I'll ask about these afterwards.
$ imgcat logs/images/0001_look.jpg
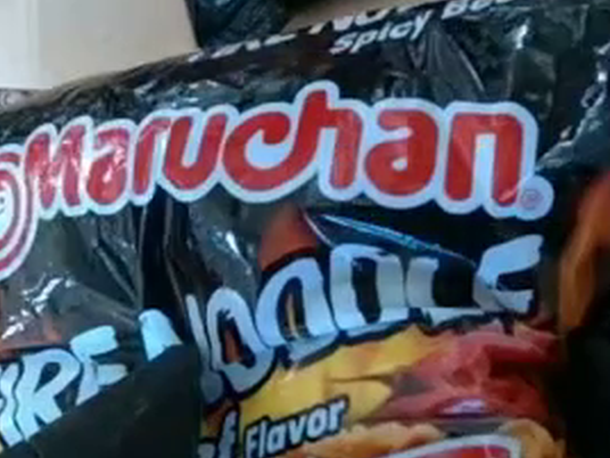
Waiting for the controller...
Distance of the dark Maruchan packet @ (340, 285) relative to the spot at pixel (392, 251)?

Approx. 0.007 m

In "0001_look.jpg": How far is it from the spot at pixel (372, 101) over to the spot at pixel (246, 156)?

Approx. 0.017 m

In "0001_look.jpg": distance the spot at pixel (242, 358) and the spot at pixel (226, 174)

Approx. 0.023 m

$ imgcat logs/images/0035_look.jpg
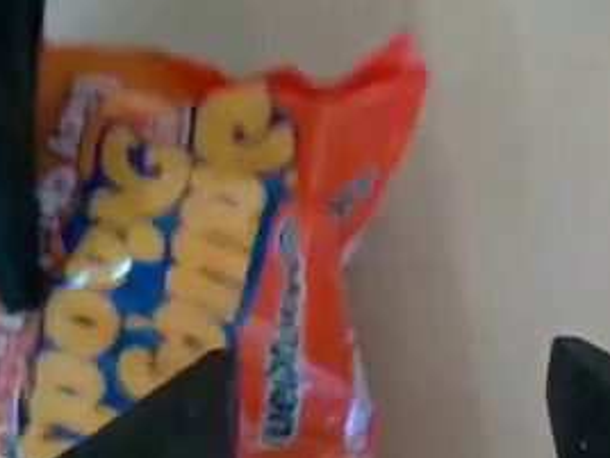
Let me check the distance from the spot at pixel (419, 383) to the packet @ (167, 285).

Approx. 0.061 m

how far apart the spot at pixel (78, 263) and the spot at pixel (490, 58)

Approx. 0.101 m

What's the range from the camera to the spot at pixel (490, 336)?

Approx. 0.158 m

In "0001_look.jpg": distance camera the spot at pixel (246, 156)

Approx. 0.093 m

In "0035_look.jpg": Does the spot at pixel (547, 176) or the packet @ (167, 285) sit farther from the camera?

The spot at pixel (547, 176)

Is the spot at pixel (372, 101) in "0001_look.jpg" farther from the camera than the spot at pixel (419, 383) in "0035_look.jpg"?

No

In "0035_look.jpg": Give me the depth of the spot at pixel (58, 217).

Approx. 0.142 m

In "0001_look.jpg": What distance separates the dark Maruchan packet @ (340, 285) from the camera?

Approx. 0.088 m

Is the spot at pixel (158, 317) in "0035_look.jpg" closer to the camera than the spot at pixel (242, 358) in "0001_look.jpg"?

No

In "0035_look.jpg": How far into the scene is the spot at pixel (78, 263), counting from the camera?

Approx. 0.138 m

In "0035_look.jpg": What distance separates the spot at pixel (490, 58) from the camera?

Approx. 0.171 m

